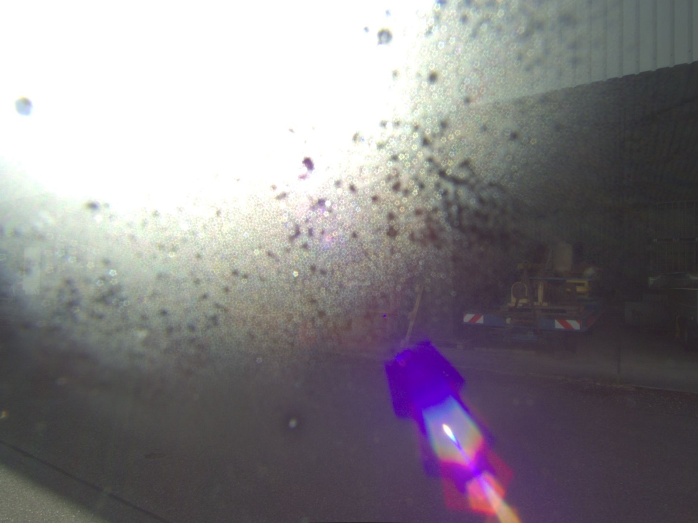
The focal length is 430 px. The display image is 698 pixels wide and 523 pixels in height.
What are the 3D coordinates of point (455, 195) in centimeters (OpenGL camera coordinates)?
(437, 264, -1759)

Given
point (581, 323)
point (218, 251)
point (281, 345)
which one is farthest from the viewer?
point (218, 251)

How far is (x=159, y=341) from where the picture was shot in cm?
904

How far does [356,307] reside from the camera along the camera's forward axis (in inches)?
436

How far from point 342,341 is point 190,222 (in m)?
21.0

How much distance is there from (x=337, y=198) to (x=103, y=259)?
31.5ft

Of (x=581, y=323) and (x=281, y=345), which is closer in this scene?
(x=581, y=323)

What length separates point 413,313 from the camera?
9.60 m

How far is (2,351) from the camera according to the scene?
26.2 feet

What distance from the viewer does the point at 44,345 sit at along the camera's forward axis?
335 inches

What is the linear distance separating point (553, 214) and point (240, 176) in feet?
44.8

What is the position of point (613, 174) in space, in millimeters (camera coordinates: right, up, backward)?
(8662, 2752, -13933)

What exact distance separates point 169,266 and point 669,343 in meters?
12.2

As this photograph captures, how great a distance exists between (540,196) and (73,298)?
16.8 m

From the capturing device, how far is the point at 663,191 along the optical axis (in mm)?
15475

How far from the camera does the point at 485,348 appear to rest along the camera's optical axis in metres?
7.63

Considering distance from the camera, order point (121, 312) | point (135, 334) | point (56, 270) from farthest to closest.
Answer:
point (56, 270) > point (121, 312) > point (135, 334)

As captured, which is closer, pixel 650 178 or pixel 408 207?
pixel 650 178

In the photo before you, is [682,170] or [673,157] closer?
[673,157]

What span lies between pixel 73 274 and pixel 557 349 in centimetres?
1411

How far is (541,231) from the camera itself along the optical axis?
19330mm

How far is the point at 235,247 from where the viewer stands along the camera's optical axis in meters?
20.9

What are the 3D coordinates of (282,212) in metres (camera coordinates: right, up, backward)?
(-3.50, 2.51, -22.94)
